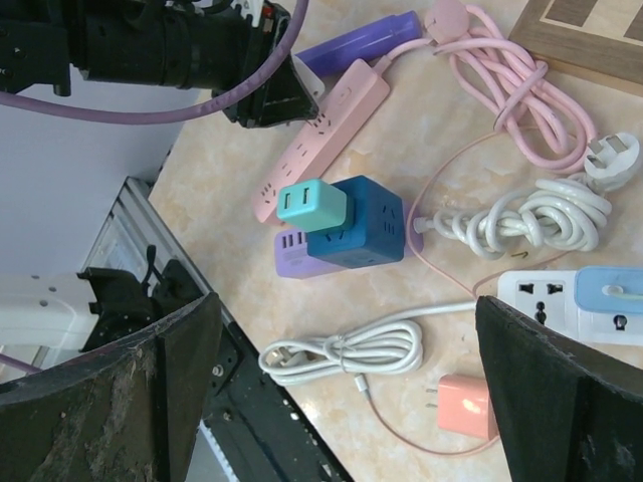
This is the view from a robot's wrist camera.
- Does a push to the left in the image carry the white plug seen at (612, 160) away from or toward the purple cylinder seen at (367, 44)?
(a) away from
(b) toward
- (b)
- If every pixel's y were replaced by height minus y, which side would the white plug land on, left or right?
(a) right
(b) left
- (a)
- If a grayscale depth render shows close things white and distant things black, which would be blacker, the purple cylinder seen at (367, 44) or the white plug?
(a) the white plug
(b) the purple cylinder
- (b)
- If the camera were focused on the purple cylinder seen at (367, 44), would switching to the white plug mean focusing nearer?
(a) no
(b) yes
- (b)
